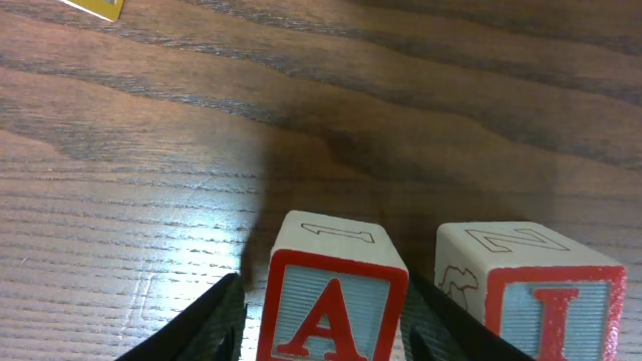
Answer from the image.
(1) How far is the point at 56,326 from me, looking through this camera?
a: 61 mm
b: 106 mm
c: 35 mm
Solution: b: 106 mm
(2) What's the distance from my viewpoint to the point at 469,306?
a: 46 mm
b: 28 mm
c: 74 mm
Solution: c: 74 mm
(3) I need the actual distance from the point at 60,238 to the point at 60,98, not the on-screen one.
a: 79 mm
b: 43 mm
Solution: b: 43 mm
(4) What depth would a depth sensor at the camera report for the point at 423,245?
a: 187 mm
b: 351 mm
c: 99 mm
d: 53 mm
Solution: c: 99 mm
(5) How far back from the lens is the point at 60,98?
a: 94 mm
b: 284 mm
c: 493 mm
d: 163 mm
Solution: a: 94 mm
